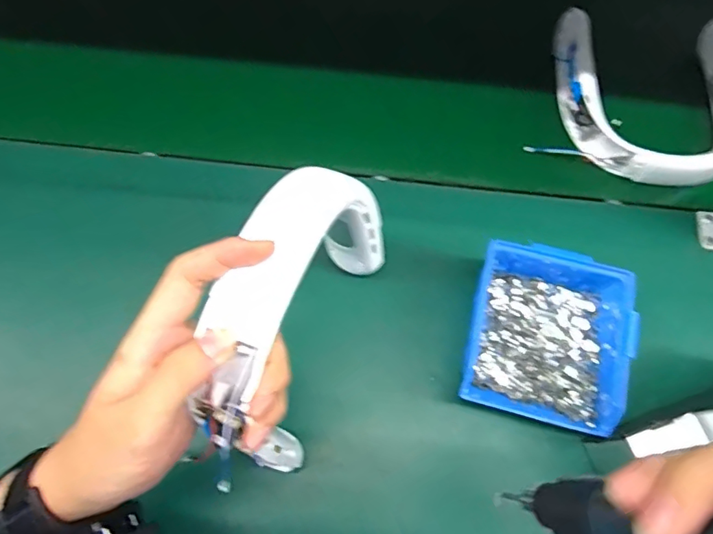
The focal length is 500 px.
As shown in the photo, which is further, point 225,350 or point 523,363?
point 523,363

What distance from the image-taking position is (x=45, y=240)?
52.4cm

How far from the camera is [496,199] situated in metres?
0.523

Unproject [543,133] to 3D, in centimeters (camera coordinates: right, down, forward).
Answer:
(21.7, -15.5, 58.1)

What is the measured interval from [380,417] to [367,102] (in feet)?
1.246

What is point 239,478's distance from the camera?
424mm

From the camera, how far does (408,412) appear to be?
1.452 feet

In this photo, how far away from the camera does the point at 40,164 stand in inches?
20.41

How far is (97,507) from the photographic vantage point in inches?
10.99

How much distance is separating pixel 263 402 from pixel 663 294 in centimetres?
42.0

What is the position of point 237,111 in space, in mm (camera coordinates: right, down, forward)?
(-147, -192, 616)

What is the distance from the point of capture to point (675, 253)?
0.500 metres

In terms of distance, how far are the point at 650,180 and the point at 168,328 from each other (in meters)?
0.502

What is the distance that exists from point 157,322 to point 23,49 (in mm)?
543

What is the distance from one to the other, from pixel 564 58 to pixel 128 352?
20.94 inches

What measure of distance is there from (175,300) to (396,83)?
1.422 ft

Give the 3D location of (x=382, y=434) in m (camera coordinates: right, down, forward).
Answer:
(0.023, 0.147, 0.439)

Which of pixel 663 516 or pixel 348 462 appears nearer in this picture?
pixel 663 516

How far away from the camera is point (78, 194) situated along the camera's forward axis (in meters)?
0.516

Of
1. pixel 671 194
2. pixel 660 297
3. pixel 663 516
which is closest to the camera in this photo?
pixel 663 516

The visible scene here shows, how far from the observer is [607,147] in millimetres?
531

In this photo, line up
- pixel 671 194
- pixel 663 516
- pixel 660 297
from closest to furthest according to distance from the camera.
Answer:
pixel 663 516, pixel 660 297, pixel 671 194
